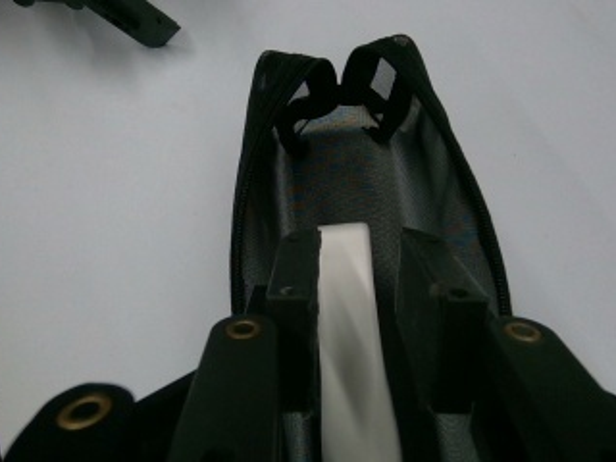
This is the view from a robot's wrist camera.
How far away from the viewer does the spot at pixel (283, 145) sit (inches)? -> 8.0 inches
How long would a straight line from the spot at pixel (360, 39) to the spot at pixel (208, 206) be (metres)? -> 0.129 metres
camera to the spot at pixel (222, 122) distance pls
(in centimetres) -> 22.3 centimetres
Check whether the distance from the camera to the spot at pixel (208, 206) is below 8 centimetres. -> no
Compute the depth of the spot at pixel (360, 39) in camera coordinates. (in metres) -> 0.238 metres
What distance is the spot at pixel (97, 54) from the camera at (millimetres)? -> 243 millimetres
